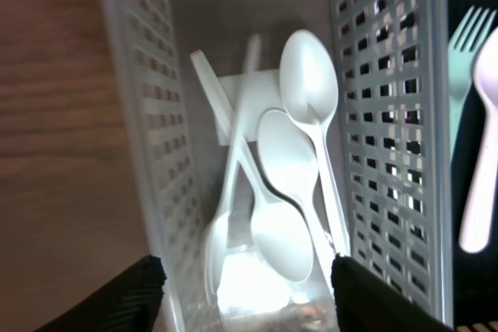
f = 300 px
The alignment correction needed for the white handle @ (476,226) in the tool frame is 167 millimeters right and 59 millimeters down.
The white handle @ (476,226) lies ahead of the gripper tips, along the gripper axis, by 101 millimeters.
